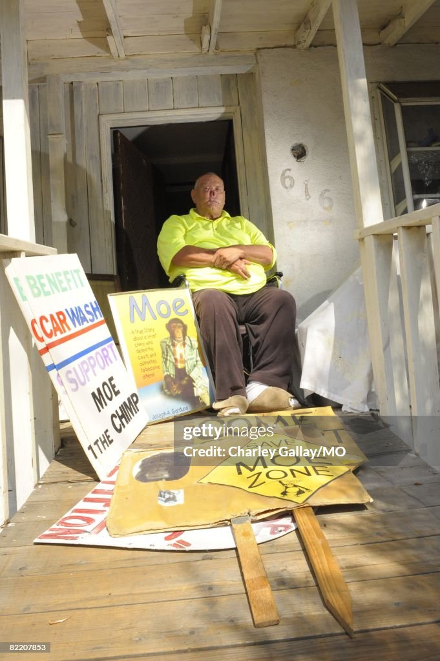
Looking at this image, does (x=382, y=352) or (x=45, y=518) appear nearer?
(x=45, y=518)

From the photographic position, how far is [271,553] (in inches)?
49.3

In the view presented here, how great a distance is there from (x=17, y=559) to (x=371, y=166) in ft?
6.70

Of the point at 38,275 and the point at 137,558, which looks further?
the point at 38,275

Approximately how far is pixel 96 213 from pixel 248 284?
1.57 metres

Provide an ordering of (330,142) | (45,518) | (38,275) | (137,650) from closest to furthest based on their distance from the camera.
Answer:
(137,650) < (45,518) < (38,275) < (330,142)

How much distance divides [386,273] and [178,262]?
1.18 metres

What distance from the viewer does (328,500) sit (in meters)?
1.43

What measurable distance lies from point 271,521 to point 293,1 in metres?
3.08

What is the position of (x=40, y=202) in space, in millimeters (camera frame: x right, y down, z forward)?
(-1366, -975, 3805)

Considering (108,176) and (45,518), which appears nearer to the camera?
(45,518)

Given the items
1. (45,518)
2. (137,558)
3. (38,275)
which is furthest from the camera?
(38,275)

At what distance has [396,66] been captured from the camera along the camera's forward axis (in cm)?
369

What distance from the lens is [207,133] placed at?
5156 millimetres

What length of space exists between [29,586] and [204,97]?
11.6 ft

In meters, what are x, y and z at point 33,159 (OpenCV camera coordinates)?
(-1.41, -1.29, 3.78)

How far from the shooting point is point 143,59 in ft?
12.0

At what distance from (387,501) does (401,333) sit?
898 mm

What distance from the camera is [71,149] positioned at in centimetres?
377

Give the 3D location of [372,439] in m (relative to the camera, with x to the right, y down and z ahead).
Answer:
(0.62, 0.44, 2.04)

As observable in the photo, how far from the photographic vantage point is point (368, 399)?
2467 millimetres

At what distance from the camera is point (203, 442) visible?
1.97 meters

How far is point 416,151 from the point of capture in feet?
12.2
